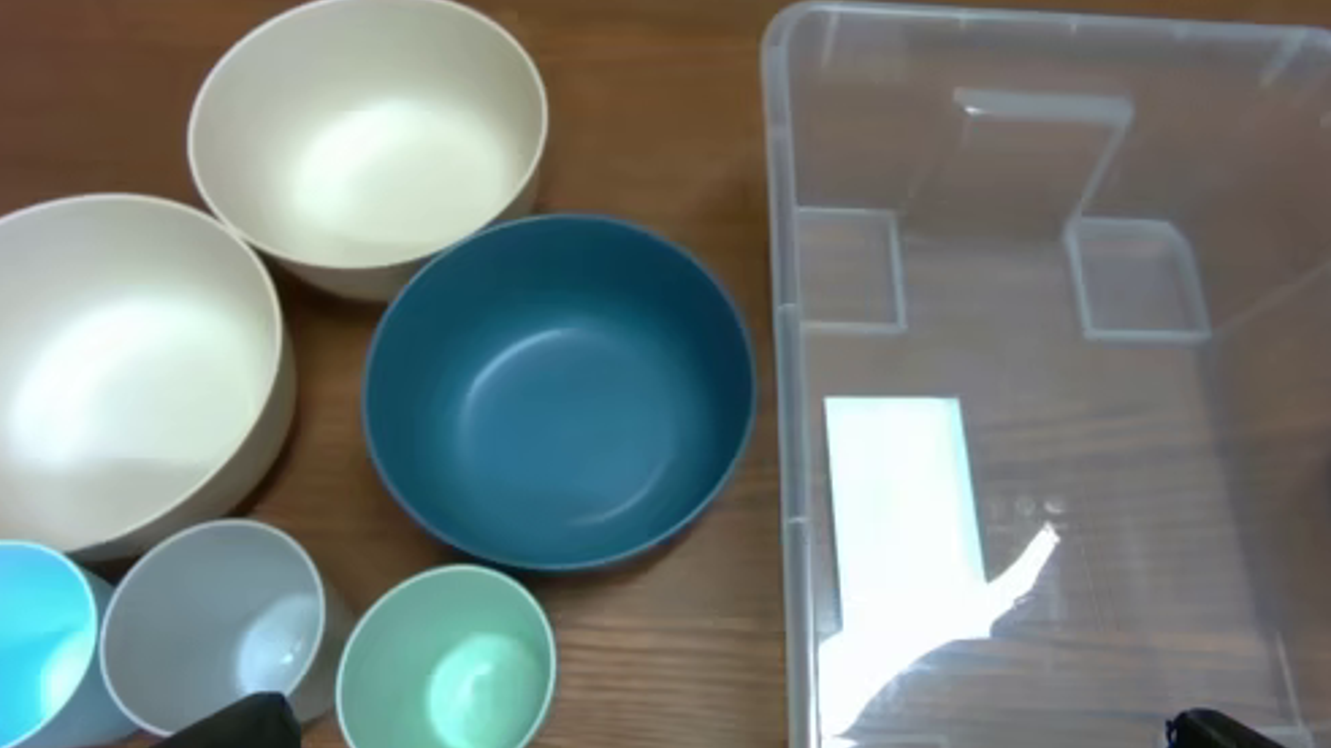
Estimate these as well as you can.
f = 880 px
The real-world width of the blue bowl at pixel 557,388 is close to 16.8 cm.
